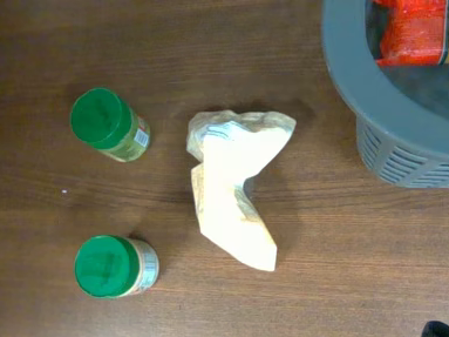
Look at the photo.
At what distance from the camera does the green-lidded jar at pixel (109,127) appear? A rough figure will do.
0.42 meters
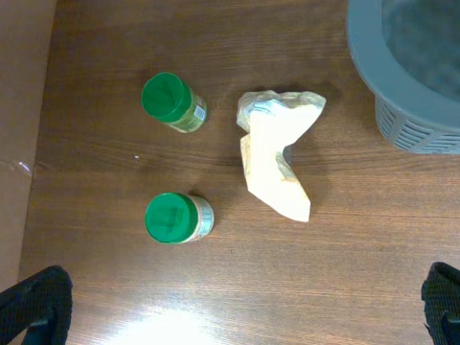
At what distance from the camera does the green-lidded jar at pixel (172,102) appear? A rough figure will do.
0.43 meters
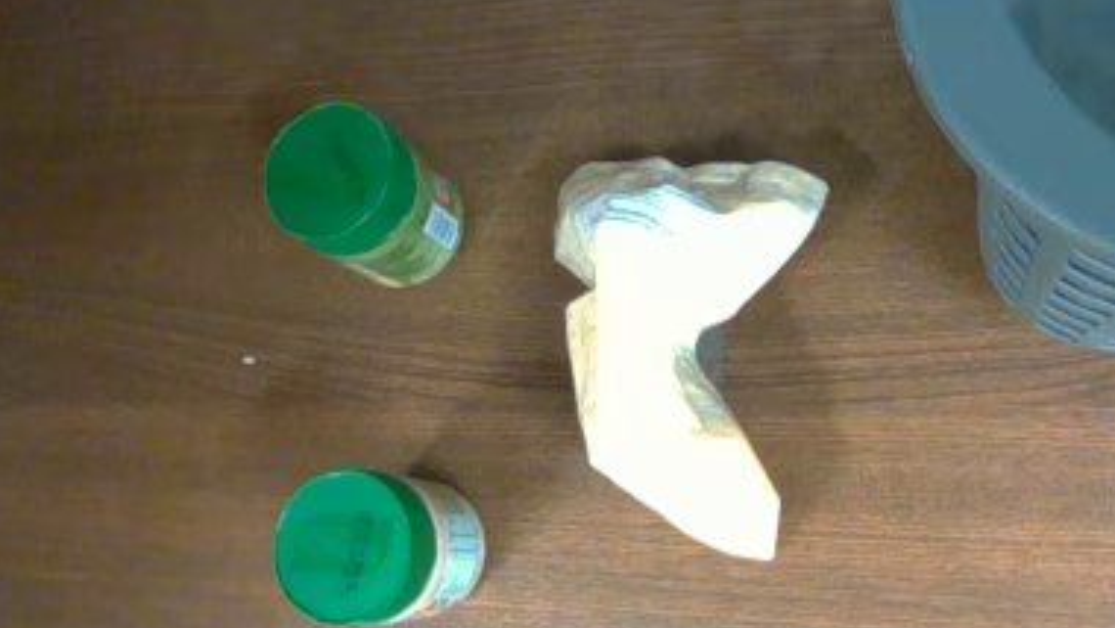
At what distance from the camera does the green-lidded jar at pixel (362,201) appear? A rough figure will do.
0.43 meters
